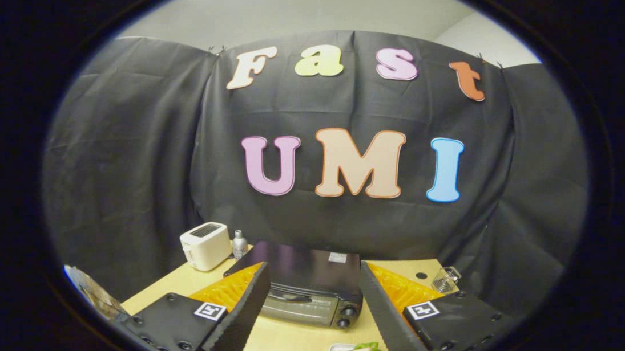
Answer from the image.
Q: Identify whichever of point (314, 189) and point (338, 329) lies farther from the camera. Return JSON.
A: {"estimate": "point (314, 189)"}
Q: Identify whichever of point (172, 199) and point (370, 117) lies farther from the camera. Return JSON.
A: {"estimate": "point (172, 199)"}
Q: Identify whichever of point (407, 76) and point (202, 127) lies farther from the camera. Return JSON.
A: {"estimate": "point (202, 127)"}
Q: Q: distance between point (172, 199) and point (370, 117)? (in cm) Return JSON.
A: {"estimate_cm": 108.6}
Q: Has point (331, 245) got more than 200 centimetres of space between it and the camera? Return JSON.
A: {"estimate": false}
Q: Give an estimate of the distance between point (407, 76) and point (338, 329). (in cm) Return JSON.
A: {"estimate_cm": 109.7}
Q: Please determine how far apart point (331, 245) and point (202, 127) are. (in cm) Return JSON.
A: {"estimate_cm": 97.4}
